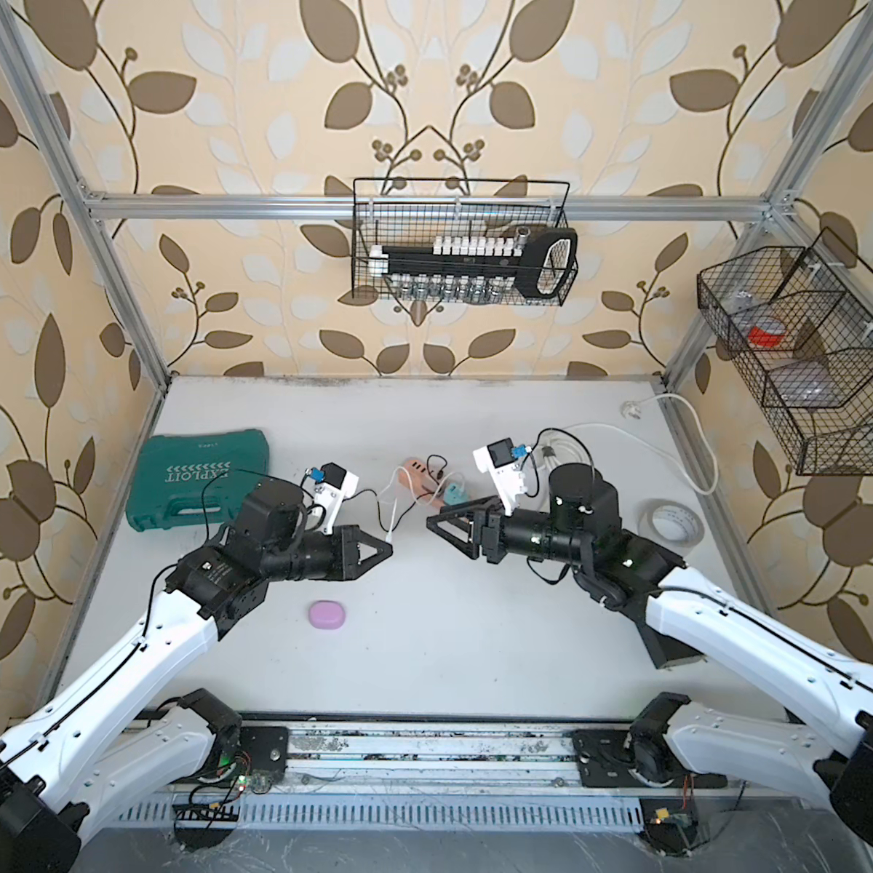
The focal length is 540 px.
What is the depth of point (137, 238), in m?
1.004
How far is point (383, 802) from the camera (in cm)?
71.9
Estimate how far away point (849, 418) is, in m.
0.750
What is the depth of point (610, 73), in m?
0.791
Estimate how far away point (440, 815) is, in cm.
71.0
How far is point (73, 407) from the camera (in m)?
0.929
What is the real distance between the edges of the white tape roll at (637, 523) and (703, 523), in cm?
11.3
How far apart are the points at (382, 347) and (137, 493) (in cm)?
58.4
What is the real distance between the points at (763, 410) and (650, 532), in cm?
28.3
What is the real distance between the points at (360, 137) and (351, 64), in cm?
9.8
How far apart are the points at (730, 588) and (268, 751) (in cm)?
79.1
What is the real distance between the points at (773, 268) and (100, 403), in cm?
126.2
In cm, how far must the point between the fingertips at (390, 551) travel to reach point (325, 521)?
11.2
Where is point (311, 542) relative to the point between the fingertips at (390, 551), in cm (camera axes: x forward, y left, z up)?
-8.5, 9.6, 3.0
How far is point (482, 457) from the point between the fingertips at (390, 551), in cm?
18.2
